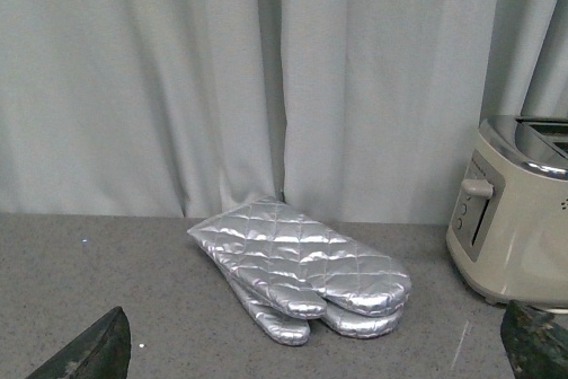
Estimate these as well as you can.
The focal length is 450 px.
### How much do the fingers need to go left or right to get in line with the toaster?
About 27.1 centimetres to the right, I think.

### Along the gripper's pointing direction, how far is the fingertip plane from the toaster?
Looks like 32.2 centimetres.

